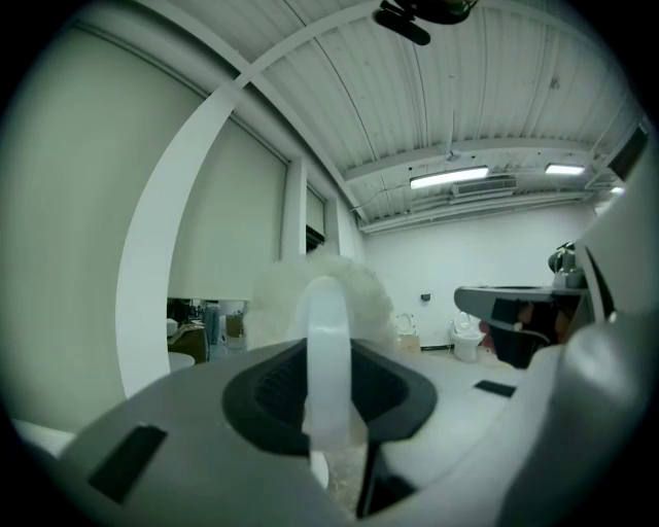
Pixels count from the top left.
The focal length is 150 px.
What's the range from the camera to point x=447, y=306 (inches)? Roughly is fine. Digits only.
95
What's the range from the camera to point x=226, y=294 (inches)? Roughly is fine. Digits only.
32
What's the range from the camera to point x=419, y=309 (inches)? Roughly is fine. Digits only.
104
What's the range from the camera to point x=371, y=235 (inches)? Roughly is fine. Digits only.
132
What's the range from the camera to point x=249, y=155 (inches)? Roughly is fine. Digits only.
42
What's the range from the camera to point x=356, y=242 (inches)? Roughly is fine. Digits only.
110
